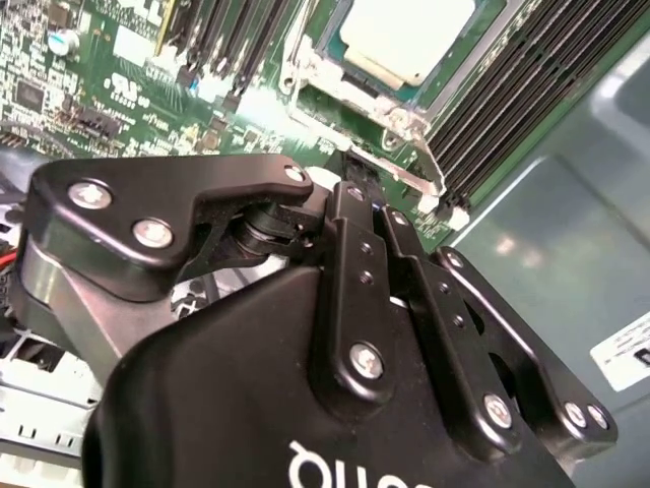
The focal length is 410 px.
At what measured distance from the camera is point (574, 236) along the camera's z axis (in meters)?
0.16

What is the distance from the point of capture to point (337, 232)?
0.338 ft

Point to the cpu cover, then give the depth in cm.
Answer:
[310,69], 17.2 cm

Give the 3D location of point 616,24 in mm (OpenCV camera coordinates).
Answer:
(121, -90, 164)

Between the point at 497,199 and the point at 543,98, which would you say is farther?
the point at 497,199

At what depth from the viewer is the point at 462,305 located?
0.10 meters

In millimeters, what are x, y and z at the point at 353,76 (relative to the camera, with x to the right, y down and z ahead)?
(14, -72, 174)

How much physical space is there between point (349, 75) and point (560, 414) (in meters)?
0.14

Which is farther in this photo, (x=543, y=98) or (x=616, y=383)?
(x=543, y=98)

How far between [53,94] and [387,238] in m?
0.17

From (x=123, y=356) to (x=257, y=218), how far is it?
0.06m

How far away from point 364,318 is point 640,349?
10.2 centimetres

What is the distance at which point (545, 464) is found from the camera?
78mm

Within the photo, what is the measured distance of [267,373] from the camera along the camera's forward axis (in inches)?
2.57

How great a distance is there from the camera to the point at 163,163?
3.56 inches

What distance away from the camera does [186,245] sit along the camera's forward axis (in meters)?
0.07

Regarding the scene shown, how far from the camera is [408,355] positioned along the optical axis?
8.5cm

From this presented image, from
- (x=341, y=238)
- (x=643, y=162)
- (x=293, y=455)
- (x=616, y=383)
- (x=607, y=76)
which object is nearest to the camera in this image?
(x=293, y=455)
